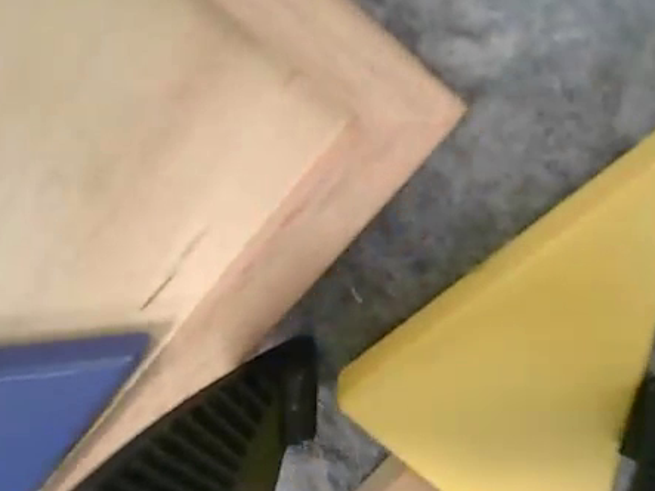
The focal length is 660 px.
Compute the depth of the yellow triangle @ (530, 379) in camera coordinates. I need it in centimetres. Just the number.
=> 10.7
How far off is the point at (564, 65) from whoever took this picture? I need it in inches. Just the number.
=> 3.7
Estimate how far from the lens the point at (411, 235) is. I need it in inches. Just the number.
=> 4.1
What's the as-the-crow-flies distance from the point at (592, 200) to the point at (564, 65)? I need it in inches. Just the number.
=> 0.8
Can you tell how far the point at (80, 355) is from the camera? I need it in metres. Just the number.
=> 0.110
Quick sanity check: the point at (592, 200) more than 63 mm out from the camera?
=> Yep
